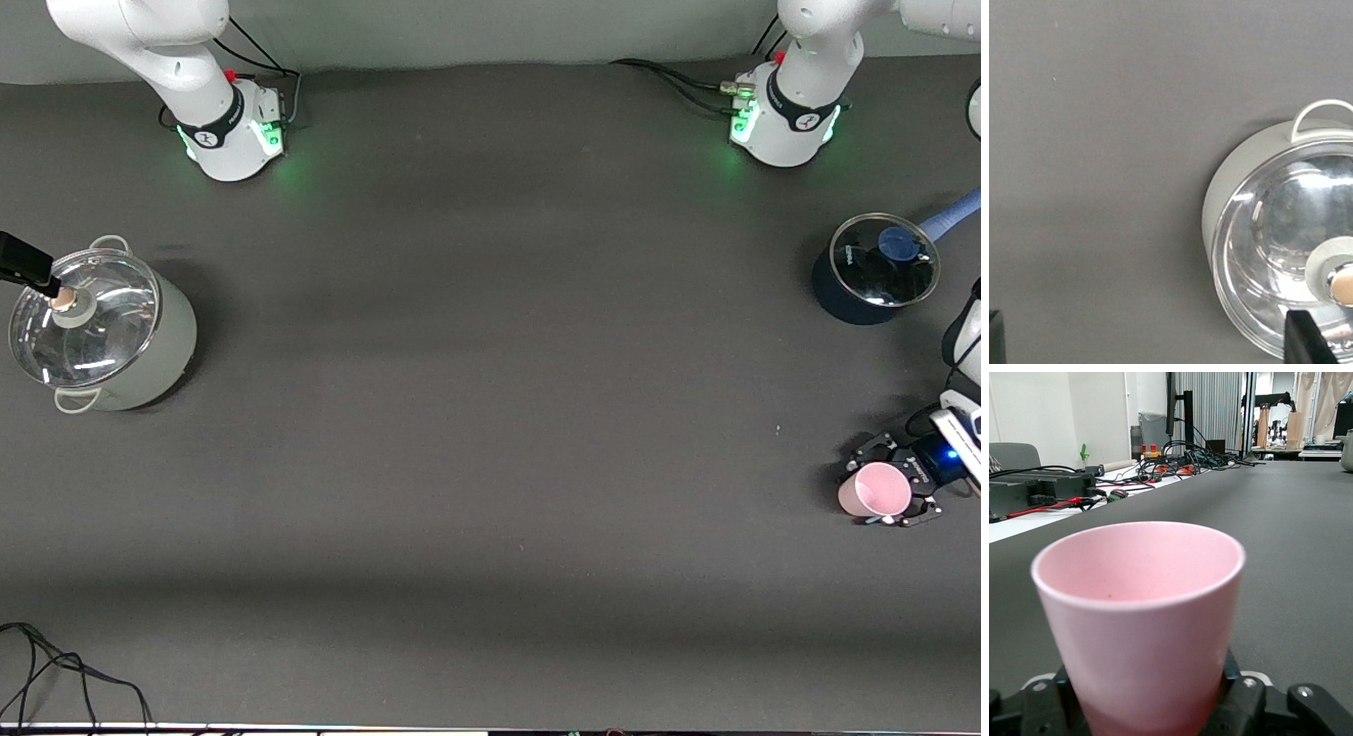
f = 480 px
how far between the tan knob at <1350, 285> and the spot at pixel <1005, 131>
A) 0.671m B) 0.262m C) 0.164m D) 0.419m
D)
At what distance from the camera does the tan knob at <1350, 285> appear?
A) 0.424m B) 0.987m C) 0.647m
A)
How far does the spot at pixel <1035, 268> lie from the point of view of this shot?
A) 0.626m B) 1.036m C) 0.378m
A)
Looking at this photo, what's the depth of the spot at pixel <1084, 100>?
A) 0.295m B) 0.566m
B)
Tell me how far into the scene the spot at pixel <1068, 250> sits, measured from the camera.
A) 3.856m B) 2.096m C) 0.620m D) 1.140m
C)
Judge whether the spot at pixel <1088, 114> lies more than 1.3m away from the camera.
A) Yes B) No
B)
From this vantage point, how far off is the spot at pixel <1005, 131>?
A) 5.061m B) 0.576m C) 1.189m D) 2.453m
B)
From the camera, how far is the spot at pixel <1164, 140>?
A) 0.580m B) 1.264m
A)
